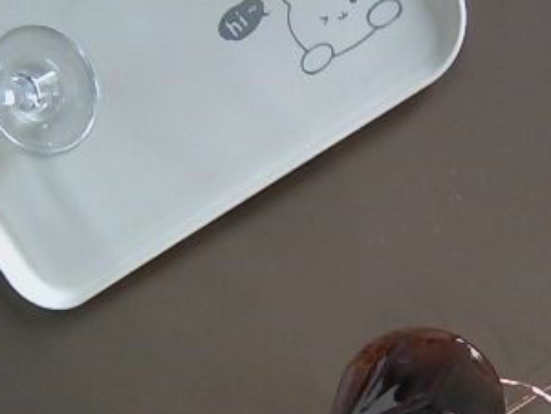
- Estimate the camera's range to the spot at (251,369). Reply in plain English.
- The spot at (251,369) sits about 49.7 centimetres away.
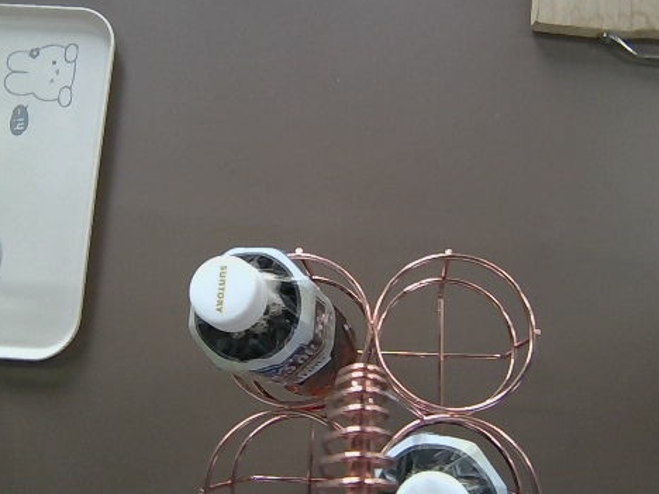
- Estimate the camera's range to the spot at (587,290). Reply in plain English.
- The spot at (587,290) sits about 55.6 centimetres away.
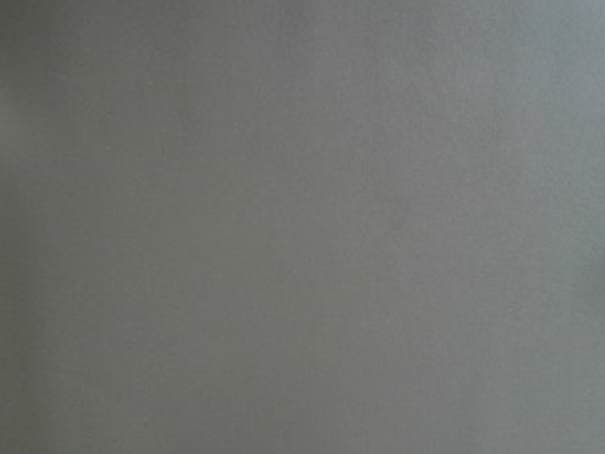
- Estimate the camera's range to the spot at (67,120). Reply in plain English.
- The spot at (67,120) sits about 30.6 centimetres away.
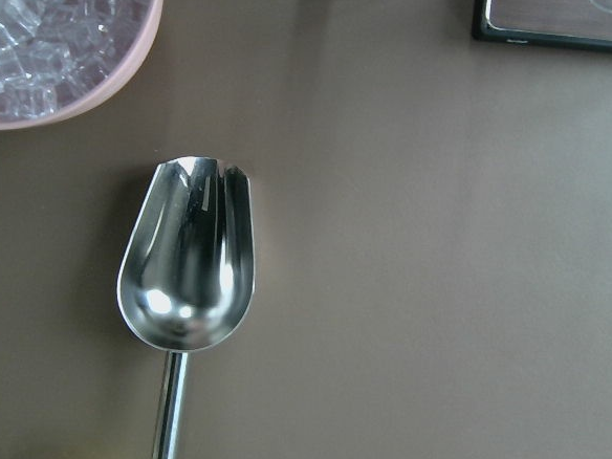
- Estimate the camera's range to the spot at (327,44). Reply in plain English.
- The spot at (327,44) sits about 38.0 centimetres away.
